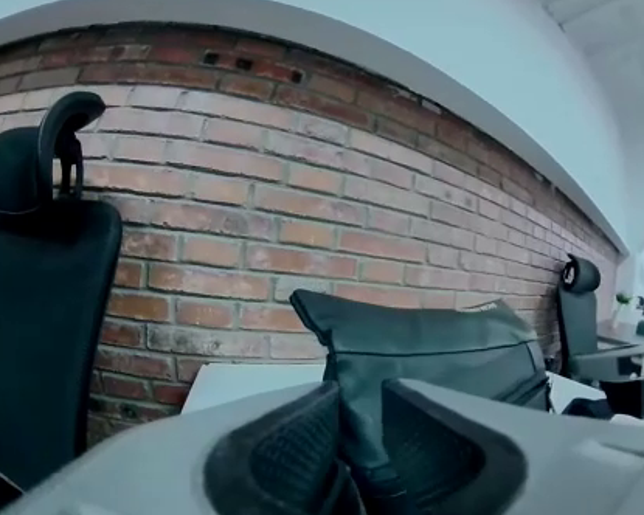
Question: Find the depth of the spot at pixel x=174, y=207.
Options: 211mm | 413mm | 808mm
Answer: 413mm

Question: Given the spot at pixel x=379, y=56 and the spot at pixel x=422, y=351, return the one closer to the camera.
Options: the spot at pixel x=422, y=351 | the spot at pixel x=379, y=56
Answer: the spot at pixel x=422, y=351

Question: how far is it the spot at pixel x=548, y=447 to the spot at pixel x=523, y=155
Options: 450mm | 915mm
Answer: 915mm

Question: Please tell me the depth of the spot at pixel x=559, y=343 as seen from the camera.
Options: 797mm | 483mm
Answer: 797mm

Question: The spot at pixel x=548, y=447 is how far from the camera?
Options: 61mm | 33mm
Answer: 33mm

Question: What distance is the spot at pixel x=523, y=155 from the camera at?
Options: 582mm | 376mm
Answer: 582mm

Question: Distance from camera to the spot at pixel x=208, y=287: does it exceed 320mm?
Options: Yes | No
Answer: Yes

